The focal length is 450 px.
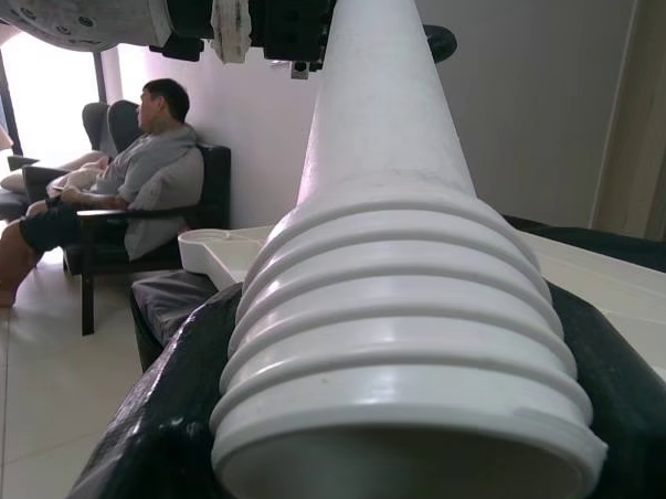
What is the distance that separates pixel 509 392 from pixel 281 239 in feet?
0.121

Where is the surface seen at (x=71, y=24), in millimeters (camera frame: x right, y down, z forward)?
(-105, -90, 176)

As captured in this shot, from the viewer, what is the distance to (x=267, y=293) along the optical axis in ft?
0.200

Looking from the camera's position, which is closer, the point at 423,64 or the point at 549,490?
the point at 549,490

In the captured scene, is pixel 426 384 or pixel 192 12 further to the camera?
pixel 192 12

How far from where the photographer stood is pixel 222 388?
0.062 m

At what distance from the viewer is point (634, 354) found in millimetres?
64

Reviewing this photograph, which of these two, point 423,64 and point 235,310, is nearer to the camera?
point 235,310

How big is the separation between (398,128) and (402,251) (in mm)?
29

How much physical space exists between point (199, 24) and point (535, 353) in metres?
0.181

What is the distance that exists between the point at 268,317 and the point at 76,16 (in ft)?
0.584

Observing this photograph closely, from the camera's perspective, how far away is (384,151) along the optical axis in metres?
0.073

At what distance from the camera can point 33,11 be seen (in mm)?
172

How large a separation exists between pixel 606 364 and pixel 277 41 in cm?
17.7

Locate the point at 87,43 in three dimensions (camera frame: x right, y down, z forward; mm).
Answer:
(-102, -86, 183)

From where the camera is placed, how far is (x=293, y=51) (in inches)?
7.56

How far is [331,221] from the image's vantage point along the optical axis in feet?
0.203

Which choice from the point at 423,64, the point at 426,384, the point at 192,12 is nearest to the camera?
the point at 426,384

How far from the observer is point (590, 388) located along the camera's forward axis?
62 millimetres

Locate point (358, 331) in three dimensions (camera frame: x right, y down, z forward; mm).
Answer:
(3, 11, 58)

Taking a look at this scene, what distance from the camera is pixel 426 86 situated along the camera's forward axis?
0.097 meters

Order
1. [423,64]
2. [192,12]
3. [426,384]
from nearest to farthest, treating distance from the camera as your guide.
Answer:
[426,384]
[423,64]
[192,12]
